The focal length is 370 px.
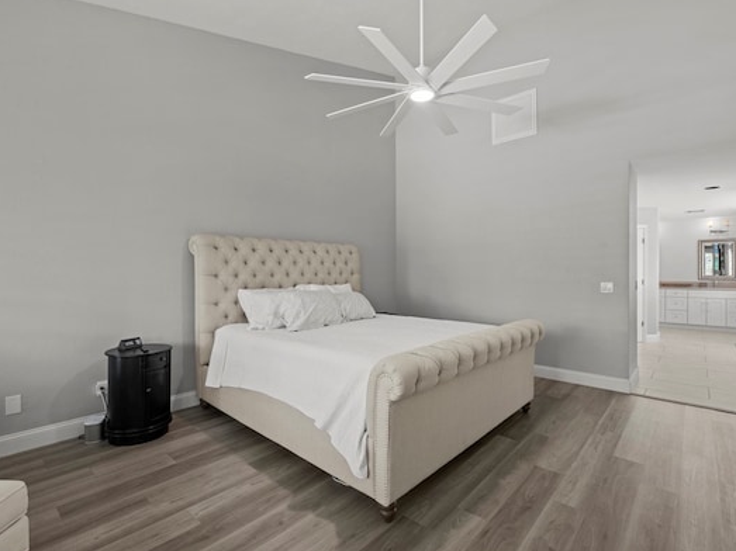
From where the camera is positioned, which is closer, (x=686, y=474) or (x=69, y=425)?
(x=686, y=474)

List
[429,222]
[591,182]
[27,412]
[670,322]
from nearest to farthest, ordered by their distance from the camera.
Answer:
[27,412], [591,182], [429,222], [670,322]

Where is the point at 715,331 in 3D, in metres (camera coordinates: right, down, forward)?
(6.49, 1.05, 6.84)

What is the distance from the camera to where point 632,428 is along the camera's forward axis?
2.70m

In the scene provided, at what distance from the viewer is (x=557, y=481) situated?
80.4 inches

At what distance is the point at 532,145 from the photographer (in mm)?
3908

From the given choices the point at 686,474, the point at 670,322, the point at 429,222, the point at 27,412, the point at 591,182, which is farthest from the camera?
the point at 670,322

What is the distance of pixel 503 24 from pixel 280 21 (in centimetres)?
228

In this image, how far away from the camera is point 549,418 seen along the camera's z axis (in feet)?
9.49

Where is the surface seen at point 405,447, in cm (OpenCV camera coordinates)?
(18, 84, 177)

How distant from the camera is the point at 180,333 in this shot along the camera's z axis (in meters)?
3.17

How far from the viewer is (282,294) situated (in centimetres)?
312

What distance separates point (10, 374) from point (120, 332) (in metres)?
0.65

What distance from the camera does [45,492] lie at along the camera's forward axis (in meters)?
1.99

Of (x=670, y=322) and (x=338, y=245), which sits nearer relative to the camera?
(x=338, y=245)

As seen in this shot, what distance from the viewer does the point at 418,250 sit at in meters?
4.89

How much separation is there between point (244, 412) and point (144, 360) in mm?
776

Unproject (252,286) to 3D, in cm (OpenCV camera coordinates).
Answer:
(-106, 10, 339)

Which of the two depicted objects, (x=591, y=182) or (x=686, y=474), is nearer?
(x=686, y=474)

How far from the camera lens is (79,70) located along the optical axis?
271 cm

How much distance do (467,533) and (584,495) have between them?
74cm

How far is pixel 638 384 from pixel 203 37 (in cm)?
529

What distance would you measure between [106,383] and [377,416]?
2.32 meters
